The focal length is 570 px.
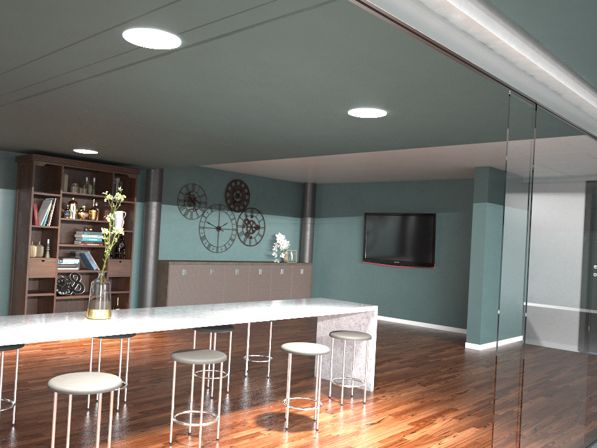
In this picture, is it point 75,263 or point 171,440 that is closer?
point 171,440

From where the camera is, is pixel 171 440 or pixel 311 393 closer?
pixel 171 440

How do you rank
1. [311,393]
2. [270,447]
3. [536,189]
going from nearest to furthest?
[536,189] < [270,447] < [311,393]

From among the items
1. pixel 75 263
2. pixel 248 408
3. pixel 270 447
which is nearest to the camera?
pixel 270 447

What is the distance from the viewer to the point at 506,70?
2294 millimetres

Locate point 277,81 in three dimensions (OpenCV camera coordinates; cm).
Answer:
(-11, -75, 300)

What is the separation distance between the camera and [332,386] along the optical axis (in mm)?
4735

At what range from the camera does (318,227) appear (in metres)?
10.1

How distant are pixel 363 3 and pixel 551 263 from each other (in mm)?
1770

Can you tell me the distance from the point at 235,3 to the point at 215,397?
304 centimetres

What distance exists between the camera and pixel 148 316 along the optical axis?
11.1ft

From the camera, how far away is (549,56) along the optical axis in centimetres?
245

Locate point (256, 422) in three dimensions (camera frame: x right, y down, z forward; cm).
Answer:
(-27, 130, 370)

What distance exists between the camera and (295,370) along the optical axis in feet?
17.2

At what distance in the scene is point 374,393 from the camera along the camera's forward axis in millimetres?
4569

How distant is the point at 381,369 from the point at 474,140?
2388mm

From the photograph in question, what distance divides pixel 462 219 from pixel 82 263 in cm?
524

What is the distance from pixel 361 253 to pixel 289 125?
218 inches

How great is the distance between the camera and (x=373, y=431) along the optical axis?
12.0ft

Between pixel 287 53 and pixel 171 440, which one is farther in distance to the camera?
pixel 171 440

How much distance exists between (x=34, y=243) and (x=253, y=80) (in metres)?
4.71

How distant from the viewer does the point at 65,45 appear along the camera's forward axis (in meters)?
2.60

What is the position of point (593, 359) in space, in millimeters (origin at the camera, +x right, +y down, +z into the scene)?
(1741, 802, 3363)
